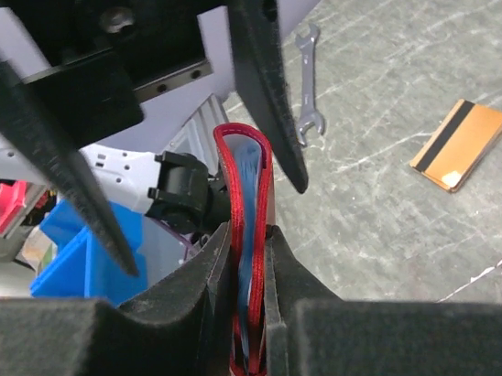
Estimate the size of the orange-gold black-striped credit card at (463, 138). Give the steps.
True size ≈ 9.0 cm
Endpoints: (431, 180), (488, 108)
Size in the image = √((488 − 431)² + (180 − 108)²) = 92 px
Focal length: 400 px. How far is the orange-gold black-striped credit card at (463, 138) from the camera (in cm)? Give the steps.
Distance = focal length × true size / size in the image = 400 × 9.0 / 92 = 39.1 cm
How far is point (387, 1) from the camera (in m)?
0.56
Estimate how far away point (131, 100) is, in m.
0.20
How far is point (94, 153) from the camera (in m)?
0.46
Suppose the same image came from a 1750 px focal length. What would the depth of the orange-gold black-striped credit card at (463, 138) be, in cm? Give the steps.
Distance = focal length × true size / size in the image = 1750 × 9.0 / 92 = 171.2 cm
